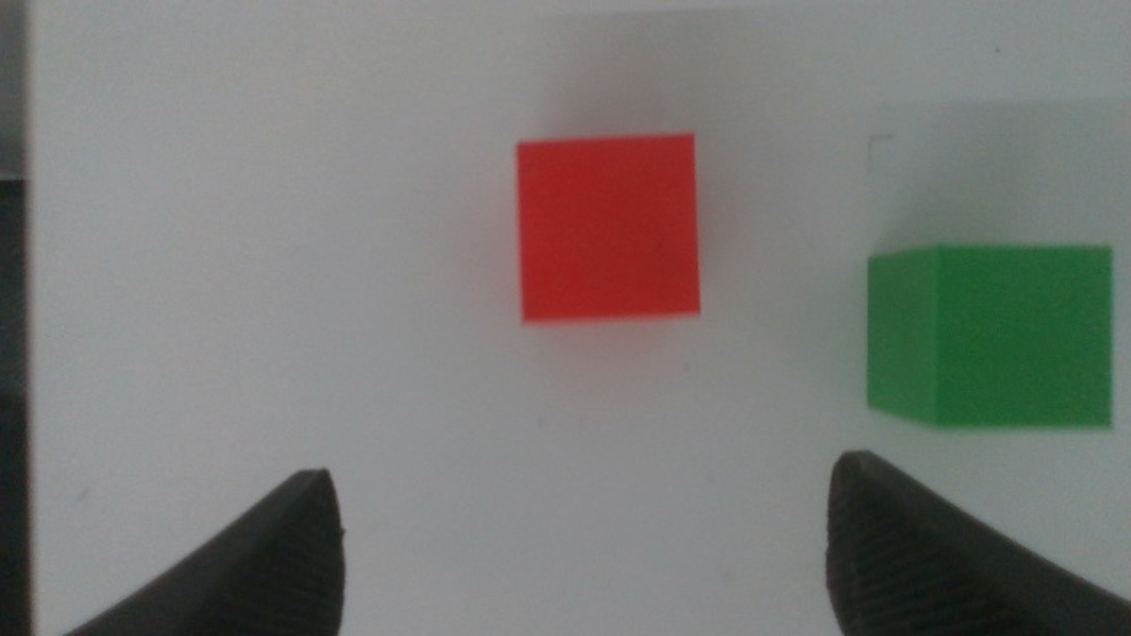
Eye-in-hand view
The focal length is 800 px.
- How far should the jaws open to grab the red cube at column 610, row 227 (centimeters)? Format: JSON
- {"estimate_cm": 4.9}
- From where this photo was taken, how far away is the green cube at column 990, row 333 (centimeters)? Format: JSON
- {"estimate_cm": 22.0}
